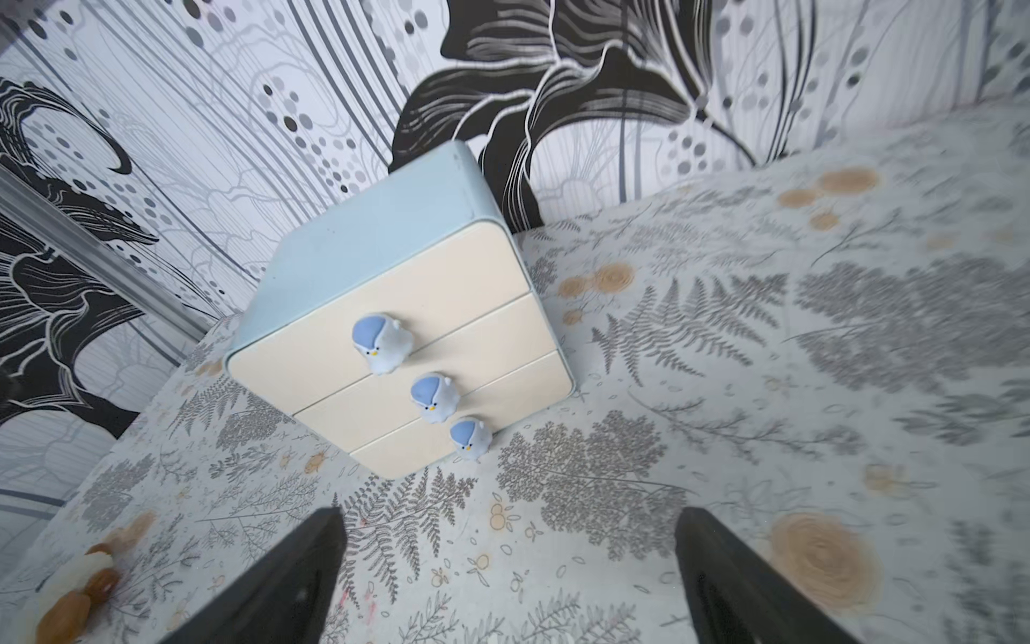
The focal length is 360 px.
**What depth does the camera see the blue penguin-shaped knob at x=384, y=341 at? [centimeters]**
18.3

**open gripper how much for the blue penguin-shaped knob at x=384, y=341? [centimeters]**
2.9

